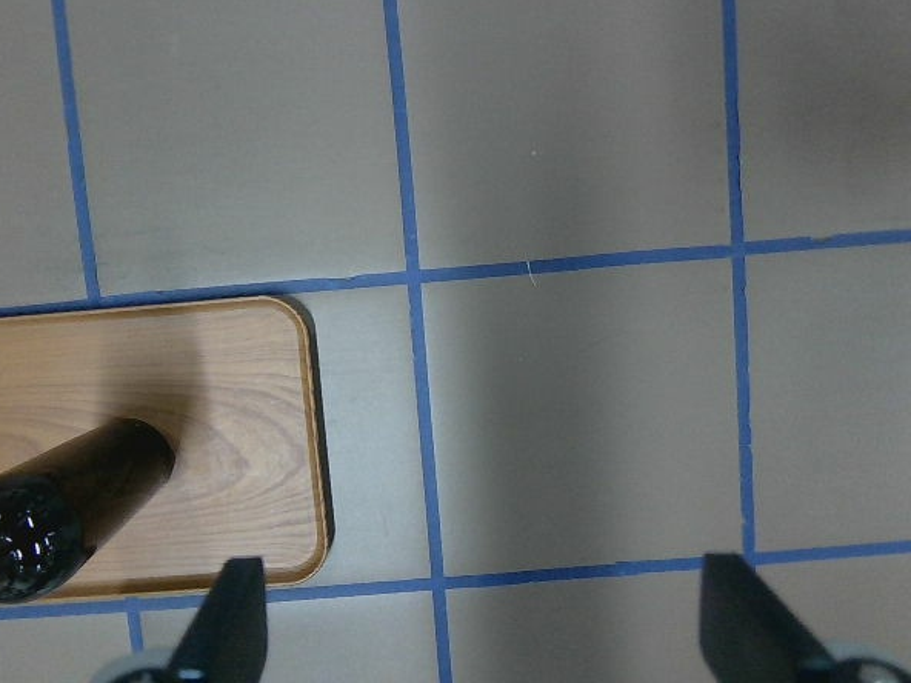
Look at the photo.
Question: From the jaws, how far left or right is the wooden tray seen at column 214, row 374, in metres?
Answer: left 0.172 metres

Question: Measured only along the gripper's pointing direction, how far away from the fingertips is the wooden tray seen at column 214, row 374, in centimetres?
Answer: 38.3 centimetres

